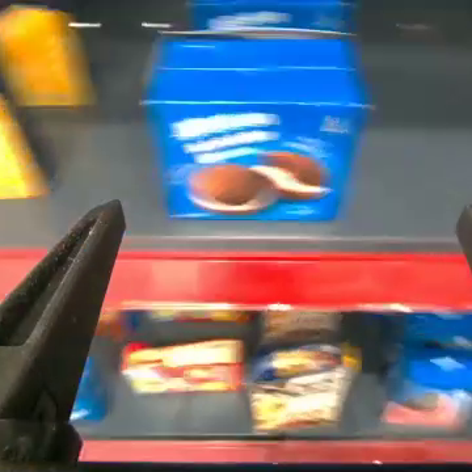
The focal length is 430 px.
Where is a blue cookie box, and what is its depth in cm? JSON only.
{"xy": [275, 87], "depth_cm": 21.3}
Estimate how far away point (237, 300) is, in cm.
26.9
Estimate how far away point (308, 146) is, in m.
0.23
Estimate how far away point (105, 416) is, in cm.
55.6
